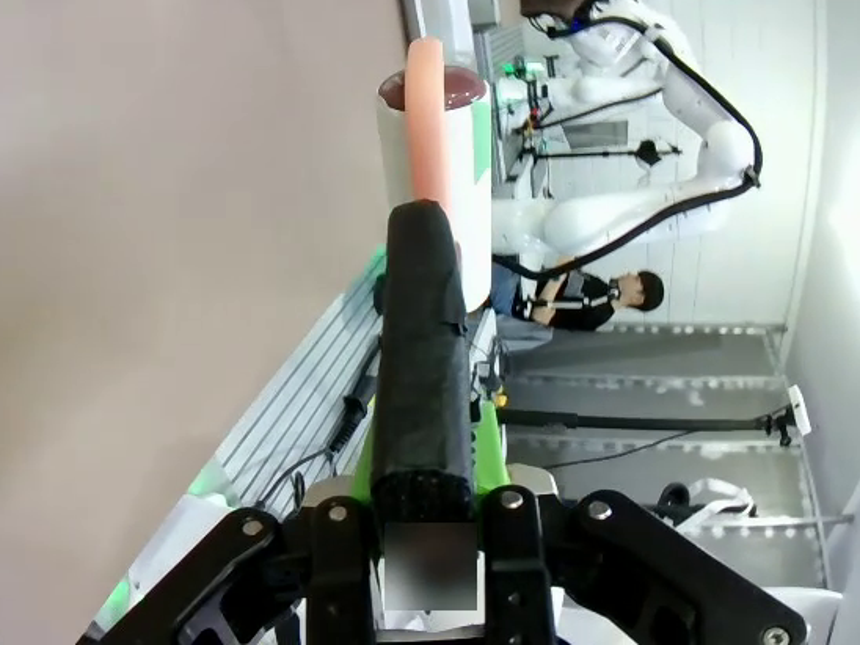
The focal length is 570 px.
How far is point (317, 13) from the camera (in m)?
0.516
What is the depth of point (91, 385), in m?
0.293
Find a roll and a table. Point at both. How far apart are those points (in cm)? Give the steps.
Roll: at (437, 160), depth ≈ 18.1 cm
Table: at (104, 284), depth ≈ 30.1 cm
Gap in the image plane ≈ 19.4 cm
Depth gap = 30.1 − 18.1 = 12.0 cm
Straight-line distance = √(gap in the image plane² + depth gap²) = √(19.4² + 12.0²) = 22.8 cm
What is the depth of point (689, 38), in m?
3.166
